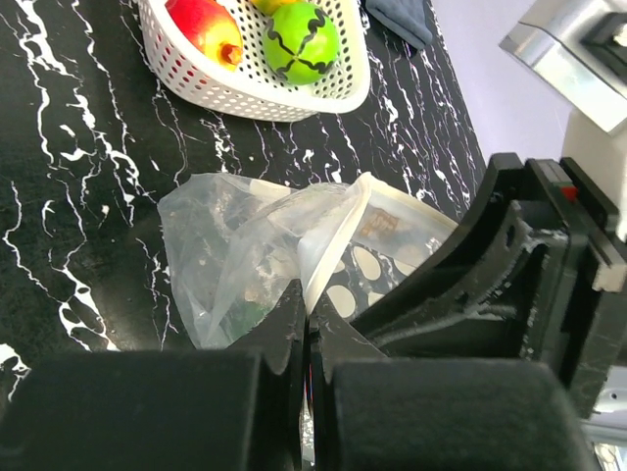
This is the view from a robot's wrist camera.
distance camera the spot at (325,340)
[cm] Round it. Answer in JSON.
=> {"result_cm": 9}
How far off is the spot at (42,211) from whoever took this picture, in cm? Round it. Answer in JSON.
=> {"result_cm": 28}
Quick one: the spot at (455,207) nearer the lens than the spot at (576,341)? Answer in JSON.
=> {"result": false}
